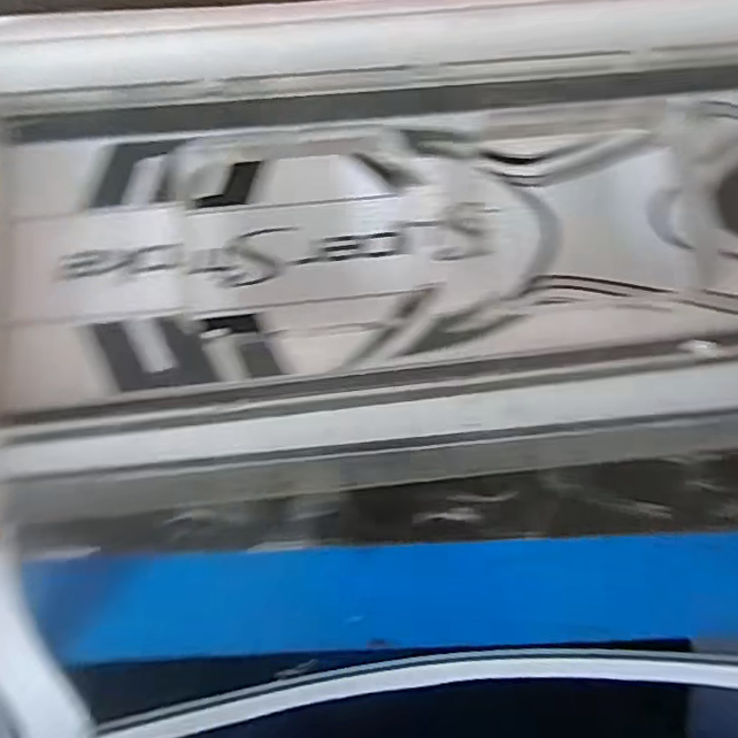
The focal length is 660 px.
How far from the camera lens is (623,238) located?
0.212m

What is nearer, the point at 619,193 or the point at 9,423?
the point at 9,423

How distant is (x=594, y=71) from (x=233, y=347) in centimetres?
14.6

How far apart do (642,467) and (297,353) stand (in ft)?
0.363

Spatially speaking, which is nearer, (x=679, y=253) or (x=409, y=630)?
(x=679, y=253)

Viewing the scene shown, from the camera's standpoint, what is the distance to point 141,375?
0.641 ft

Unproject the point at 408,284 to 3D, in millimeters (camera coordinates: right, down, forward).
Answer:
(12, -27, 207)

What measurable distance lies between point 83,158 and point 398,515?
0.147 m

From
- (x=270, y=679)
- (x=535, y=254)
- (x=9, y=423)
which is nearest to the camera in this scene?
(x=9, y=423)

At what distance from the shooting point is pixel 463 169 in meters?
0.205

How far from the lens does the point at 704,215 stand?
0.209 metres

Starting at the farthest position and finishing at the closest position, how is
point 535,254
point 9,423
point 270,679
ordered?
point 270,679 > point 535,254 > point 9,423

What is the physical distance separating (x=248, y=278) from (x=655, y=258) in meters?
0.129

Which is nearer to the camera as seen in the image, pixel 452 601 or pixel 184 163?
pixel 184 163

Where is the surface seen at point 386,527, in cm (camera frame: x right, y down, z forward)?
(0.5, 4.6, 20.2)

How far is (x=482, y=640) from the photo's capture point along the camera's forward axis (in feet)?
0.899

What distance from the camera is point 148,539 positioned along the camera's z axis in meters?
0.199

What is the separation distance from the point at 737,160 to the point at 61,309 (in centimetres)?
21.8

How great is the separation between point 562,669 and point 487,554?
57mm

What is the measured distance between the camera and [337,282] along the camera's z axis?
8.24 inches

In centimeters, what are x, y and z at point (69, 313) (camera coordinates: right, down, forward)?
(-8.9, -1.7, 19.6)

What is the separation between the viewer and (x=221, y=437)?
7.77 inches

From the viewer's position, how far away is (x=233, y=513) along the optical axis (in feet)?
0.654
